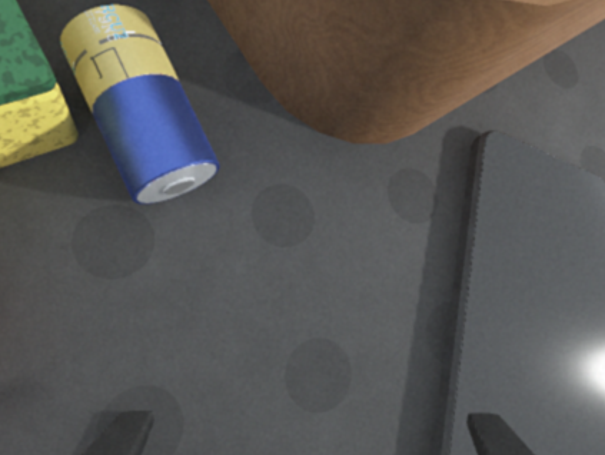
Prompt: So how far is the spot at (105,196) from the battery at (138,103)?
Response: Close to 3.3 centimetres.

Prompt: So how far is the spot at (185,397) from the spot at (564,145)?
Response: Close to 19.1 centimetres.

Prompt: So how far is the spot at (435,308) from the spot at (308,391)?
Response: Close to 5.5 centimetres.

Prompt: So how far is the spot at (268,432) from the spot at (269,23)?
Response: Close to 12.3 centimetres.

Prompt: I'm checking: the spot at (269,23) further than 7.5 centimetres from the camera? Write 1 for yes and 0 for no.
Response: 1

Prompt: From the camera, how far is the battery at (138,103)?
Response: 11.3 centimetres, roughly.

